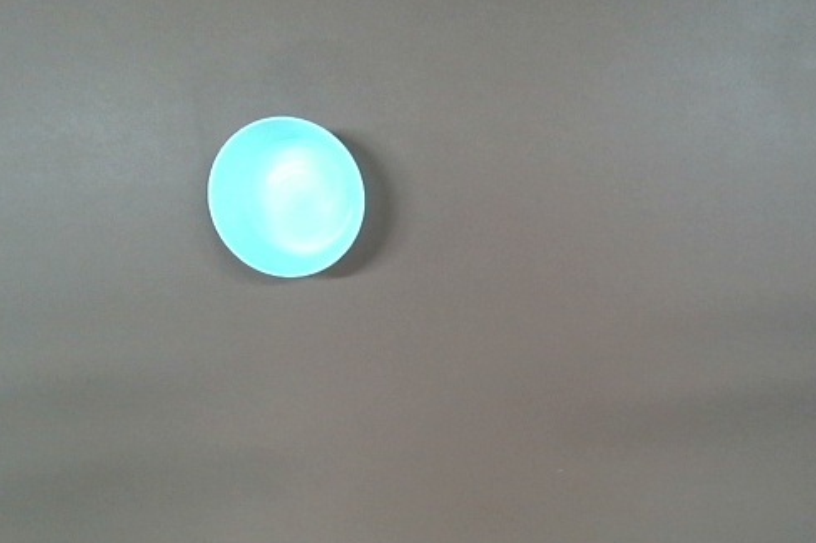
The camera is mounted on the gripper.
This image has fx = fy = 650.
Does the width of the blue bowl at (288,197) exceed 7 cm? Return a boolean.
True
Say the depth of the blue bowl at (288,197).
I'd say 53.1 cm.
